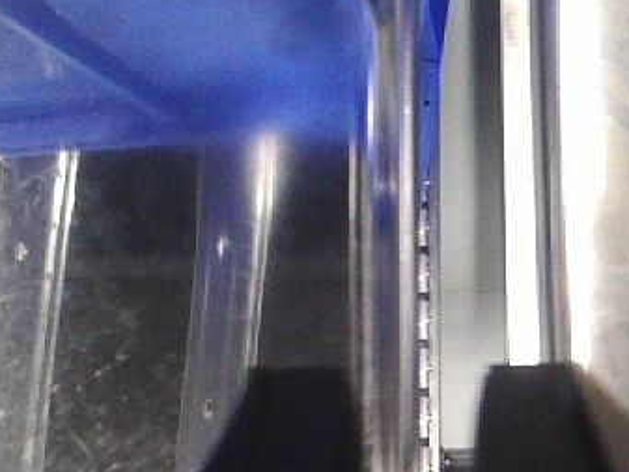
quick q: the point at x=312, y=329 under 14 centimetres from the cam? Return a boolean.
false
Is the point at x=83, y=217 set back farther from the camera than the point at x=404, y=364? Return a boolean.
true
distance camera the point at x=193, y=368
Approximately 22 centimetres.
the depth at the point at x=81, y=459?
It's 23 centimetres away.
